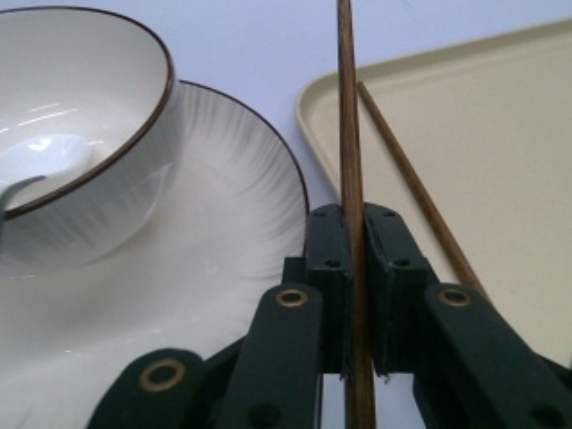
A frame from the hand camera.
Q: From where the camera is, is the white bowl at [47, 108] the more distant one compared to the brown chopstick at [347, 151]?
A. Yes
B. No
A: A
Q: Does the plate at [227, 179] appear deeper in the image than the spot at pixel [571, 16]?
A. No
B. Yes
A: A
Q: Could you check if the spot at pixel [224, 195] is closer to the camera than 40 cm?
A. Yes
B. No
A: A
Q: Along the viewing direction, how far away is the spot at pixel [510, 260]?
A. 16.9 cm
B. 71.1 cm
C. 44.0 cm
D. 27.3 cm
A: A
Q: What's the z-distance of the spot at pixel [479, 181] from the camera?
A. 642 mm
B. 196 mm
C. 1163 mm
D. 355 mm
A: B
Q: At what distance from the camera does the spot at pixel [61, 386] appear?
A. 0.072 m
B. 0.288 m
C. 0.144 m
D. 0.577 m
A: C
